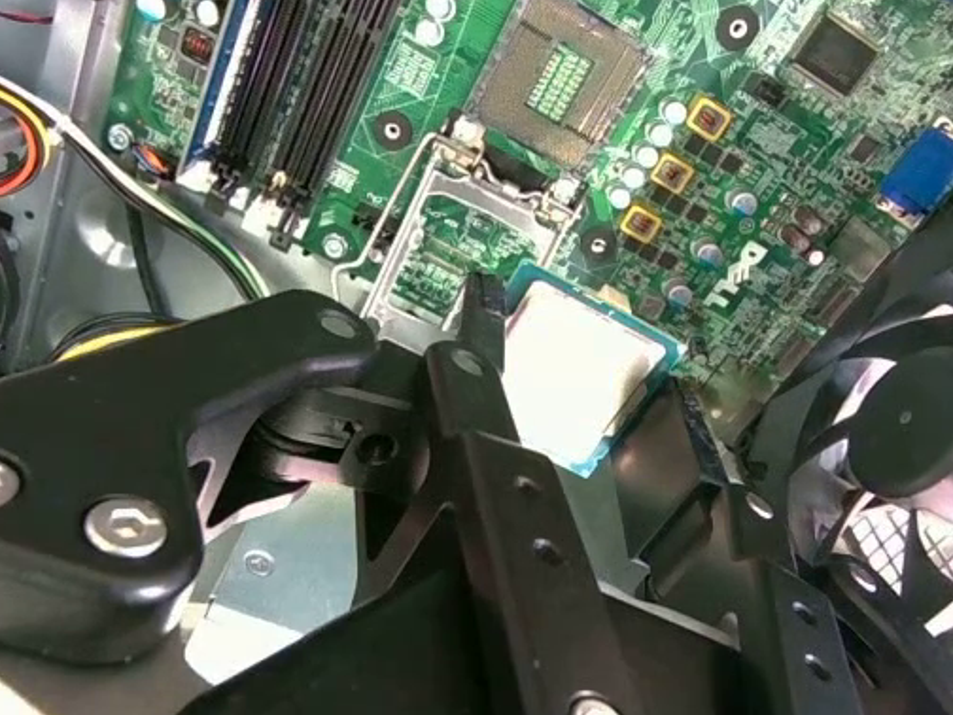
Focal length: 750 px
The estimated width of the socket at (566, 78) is 4.1cm.
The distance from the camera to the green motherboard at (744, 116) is 22.7cm.
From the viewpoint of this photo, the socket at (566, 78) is 22.0cm away.
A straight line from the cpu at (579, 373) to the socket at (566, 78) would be 11.5cm long.
